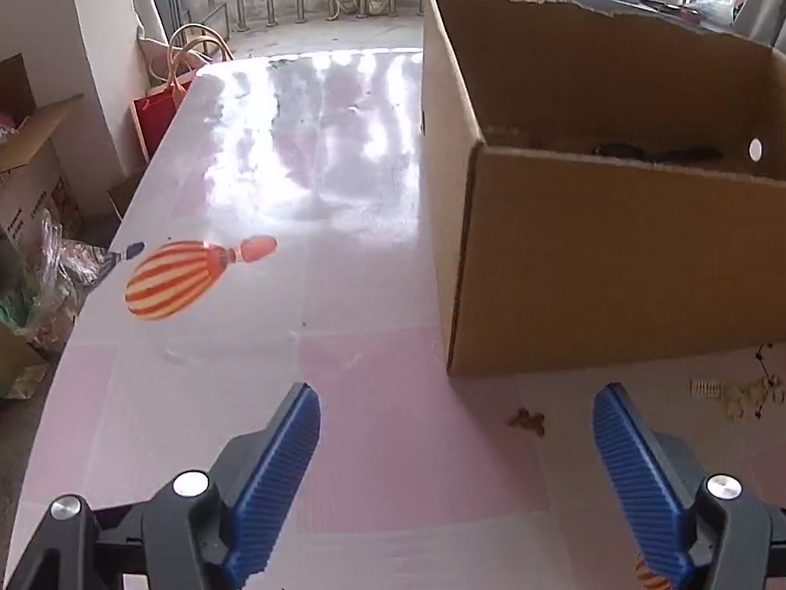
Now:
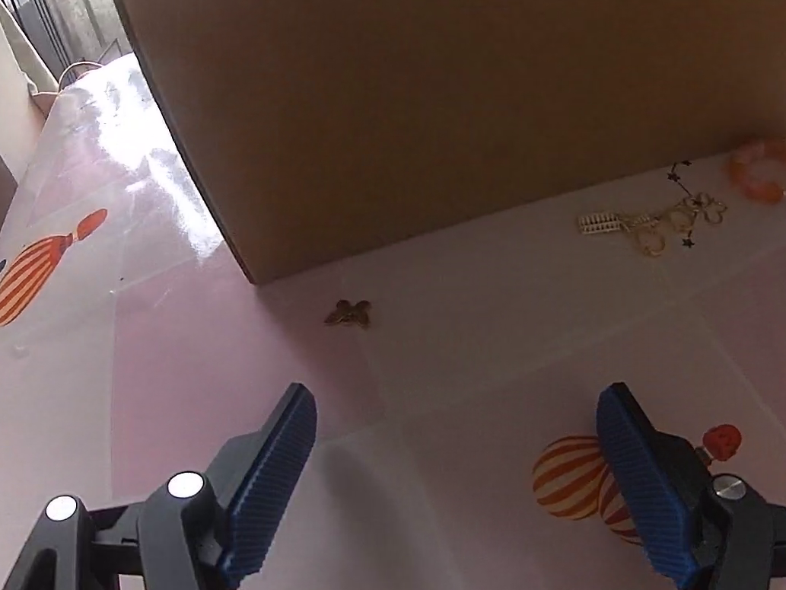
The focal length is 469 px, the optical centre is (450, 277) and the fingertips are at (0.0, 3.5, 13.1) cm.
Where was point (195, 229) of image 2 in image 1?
[382, 298]
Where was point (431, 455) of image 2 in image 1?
[575, 538]
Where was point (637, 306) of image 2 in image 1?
[717, 456]
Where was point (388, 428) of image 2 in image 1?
[549, 514]
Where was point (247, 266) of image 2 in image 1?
[453, 362]
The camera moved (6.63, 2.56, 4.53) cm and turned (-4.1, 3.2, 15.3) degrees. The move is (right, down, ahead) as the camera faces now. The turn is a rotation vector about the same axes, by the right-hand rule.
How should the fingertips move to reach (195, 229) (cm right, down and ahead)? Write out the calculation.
In image 1: (382, 298)
Lens distortion: too large to triangulate
Depth by eye ≈ 17.9 cm
Right of the camera ≈ -11.0 cm
Down from the camera ≈ -2.1 cm
From the fingertips = (right, down, depth) - fingertips = (-11.0, -2.1, 17.9) - (0.0, 3.5, 13.1) = (-11.0, -5.6, 4.8) cm
Between the fingers? no
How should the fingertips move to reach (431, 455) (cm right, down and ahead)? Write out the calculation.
In image 1: (575, 538)
Lens distortion: too large to triangulate
Depth by eye ≈ 11.6 cm
Right of the camera ≈ -0.5 cm
Down from the camera ≈ 4.6 cm
From the fingertips = (right, down, depth) - fingertips = (-0.5, 4.6, 11.6) - (0.0, 3.5, 13.1) = (-0.5, 1.1, -1.5) cm
Between the fingers? yes
